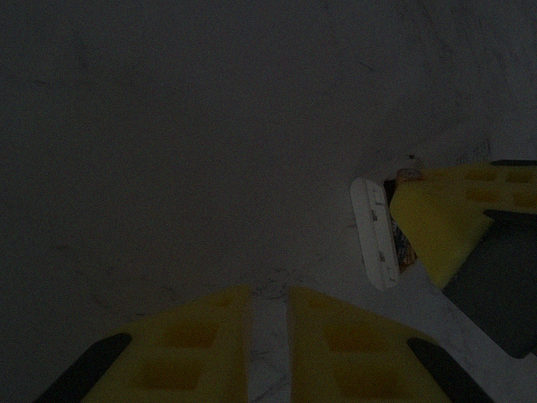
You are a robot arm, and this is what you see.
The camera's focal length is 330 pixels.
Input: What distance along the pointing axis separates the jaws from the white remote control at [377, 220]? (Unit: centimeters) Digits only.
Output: 5.4
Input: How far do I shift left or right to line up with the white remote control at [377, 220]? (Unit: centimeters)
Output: 4.6 right
